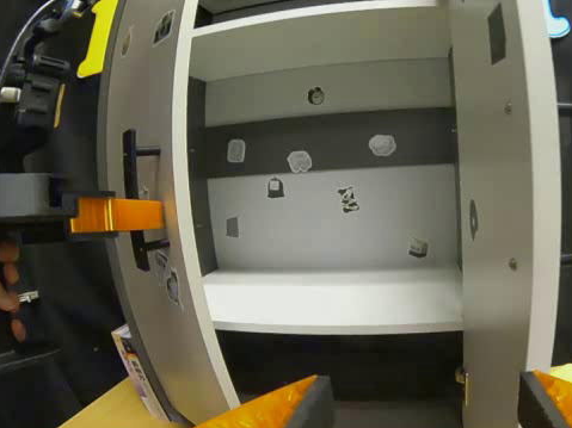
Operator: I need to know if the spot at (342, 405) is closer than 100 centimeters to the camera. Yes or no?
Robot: yes
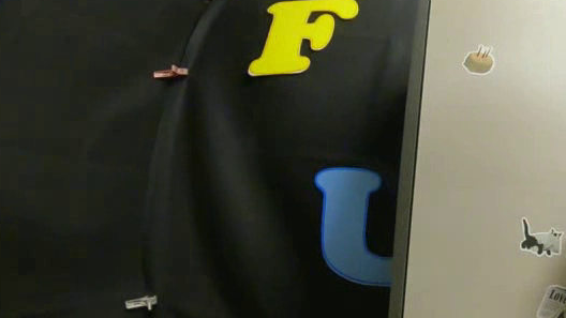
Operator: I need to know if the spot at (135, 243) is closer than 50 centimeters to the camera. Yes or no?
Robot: no
